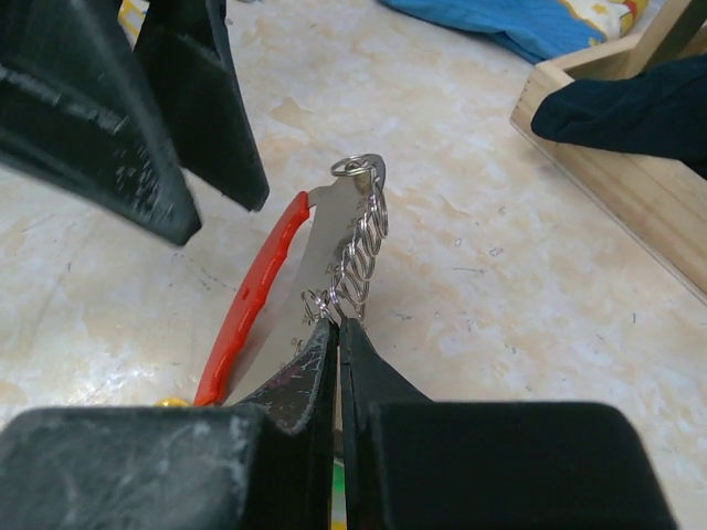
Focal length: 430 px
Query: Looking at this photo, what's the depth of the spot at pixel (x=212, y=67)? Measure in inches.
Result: Roughly 6.8 in from the viewpoint.
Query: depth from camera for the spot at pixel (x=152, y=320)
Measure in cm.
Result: I'd say 23.2 cm.
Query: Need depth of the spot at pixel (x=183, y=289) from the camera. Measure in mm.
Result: Around 244 mm.
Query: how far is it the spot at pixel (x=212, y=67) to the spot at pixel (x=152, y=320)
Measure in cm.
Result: 13.4 cm or so.
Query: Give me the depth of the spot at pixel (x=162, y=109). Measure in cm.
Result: It's 18.1 cm away.
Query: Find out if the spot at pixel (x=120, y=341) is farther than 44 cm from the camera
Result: No
